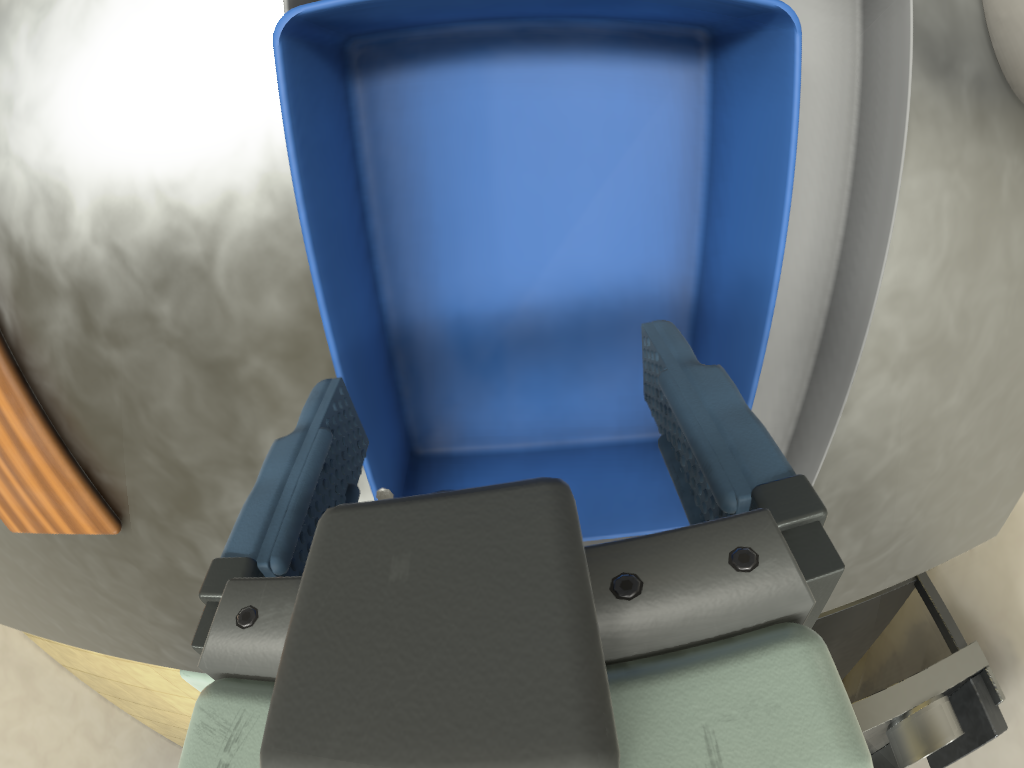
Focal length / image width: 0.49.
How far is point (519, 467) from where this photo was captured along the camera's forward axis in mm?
334

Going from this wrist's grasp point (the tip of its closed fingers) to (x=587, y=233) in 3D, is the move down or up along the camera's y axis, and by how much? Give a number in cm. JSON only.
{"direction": "up", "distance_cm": 8.5}

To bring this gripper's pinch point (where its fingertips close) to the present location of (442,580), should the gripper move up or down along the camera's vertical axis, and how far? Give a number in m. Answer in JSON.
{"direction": "down", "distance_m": 0.018}

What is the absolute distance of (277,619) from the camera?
0.221ft

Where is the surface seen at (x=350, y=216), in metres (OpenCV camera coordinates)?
(-0.080, -0.083, 0.229)

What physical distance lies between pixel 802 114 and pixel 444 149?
0.695 ft

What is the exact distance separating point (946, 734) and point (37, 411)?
237.8 centimetres

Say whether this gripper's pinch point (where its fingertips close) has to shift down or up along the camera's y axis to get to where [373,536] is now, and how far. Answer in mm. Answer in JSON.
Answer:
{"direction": "down", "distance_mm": 16}

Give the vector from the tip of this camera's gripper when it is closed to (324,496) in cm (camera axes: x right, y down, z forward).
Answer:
(-4.5, 2.9, -3.4)

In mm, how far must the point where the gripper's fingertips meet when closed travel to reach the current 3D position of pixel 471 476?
183

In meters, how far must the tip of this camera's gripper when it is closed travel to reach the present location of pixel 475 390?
0.166

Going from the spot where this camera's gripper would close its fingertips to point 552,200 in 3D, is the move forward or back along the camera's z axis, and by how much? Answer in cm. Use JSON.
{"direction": "forward", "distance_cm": 9.9}

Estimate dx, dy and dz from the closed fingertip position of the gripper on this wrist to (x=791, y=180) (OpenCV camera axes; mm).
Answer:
(120, -84, 11)

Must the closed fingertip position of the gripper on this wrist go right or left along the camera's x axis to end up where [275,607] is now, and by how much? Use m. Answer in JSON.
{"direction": "left", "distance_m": 0.034}

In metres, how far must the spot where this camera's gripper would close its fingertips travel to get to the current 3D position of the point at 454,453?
0.199

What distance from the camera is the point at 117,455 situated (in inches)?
14.09

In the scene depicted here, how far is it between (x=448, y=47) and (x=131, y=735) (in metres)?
7.357

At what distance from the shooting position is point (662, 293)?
289 mm

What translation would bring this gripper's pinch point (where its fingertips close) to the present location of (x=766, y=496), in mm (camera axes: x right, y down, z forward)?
(52, 20, -76)

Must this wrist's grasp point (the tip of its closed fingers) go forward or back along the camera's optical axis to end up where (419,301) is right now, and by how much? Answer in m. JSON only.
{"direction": "forward", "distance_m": 0.129}
